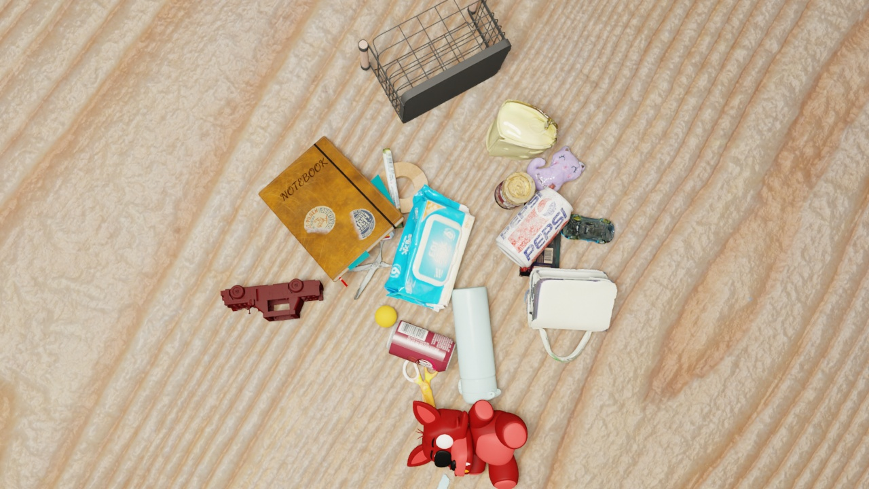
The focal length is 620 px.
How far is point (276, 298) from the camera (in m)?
1.068
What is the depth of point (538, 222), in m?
1.077
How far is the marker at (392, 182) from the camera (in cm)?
112.0
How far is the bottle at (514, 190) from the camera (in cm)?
112.0
